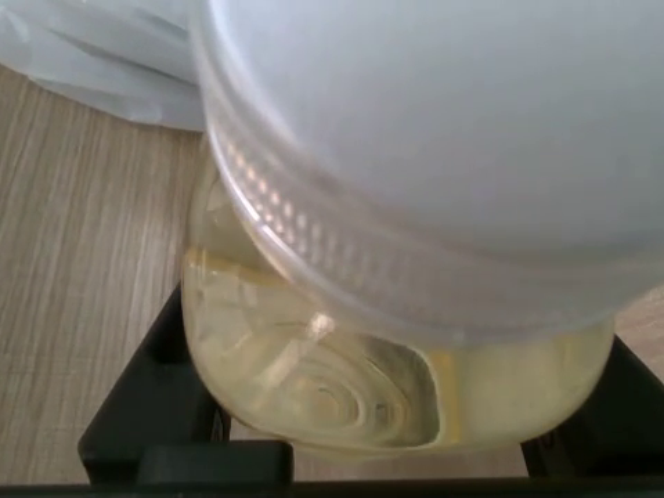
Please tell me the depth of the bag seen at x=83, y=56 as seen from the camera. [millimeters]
238
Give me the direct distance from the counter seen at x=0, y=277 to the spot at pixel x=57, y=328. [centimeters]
3.5
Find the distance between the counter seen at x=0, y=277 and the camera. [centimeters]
20.6
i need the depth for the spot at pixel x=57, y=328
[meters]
0.211
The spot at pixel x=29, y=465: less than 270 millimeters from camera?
yes
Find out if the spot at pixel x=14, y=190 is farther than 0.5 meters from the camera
no
